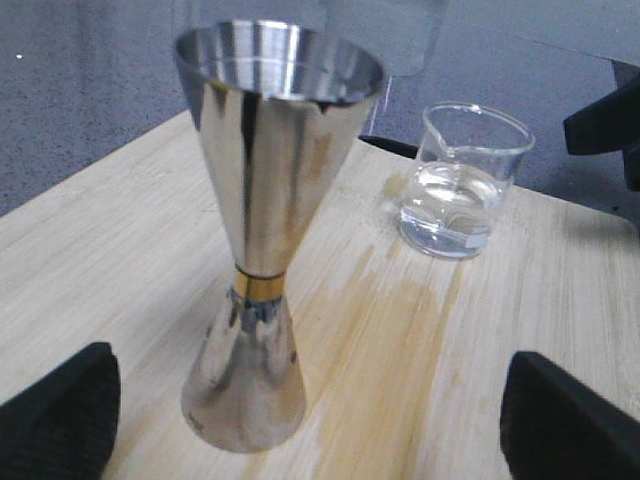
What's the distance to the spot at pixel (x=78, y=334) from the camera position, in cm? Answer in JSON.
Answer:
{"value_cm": 20.0}
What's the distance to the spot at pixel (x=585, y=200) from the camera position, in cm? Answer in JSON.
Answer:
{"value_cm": 38.5}
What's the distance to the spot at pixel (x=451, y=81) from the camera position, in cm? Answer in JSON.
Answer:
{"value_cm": 54.4}
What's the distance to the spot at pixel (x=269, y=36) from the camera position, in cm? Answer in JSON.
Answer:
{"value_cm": 13.3}
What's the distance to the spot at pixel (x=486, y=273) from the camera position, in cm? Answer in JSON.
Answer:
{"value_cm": 26.7}
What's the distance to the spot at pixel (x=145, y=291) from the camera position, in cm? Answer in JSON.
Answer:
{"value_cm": 22.2}
